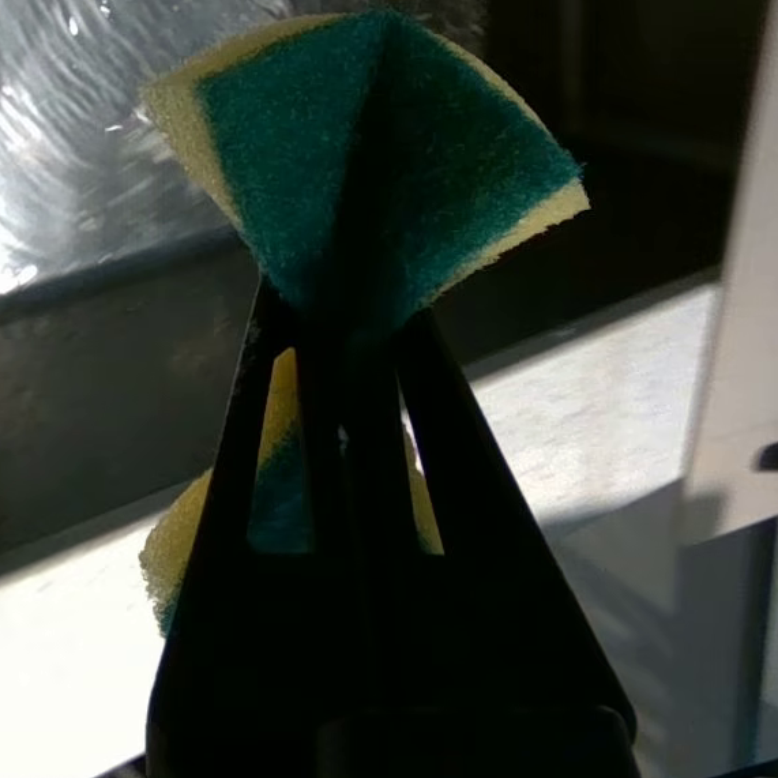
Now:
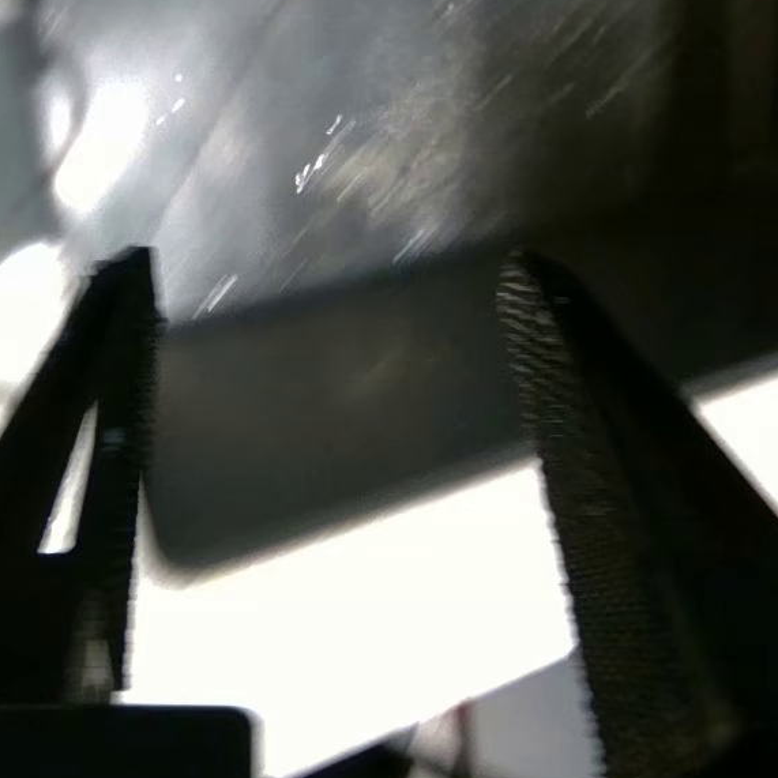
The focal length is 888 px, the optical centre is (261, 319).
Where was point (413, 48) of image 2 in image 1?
[225, 7]
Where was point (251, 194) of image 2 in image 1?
[54, 164]
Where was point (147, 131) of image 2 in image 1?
out of view
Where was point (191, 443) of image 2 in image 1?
out of view
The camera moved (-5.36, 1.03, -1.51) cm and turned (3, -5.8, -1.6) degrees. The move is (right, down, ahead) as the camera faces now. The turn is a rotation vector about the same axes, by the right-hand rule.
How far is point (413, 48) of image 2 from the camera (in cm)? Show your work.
In image 1: (225, 7)
Lens distortion: small
With the camera's turn undone = (225, 7) rotated by (-3, 5.8, 1.6) degrees = (323, 58)
Shift in x = 323 - 413 = -90 px
Pixels from centre = 323 - 261 = 62 px
Depth = (focal length * move right - pixels from centre * move ahead) / shift = (888 * (-5.36) - 62 * (-1.51)) / (-90) = (-4759.68 - (-93.62)) / (-90) = -4666.06 / (-90) = 51.8 cm
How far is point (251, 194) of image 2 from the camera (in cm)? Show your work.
In image 1: (54, 164)
Lens distortion: small
With the camera's turn undone = (54, 164) rotated by (-3, 5.8, 1.6) degrees = (152, 210)
Shift in x = 152 - 251 = -99 px
Pixels from centre = 152 - 261 = -109 px
Depth = (focal length * move right - pixels from centre * move ahead) / shift = (888 * (-5.36) - (-109) * (-1.51)) / (-99) = (-4759.68 - 164.59) / (-99) = -4924.27 / (-99) = 49.7 cm
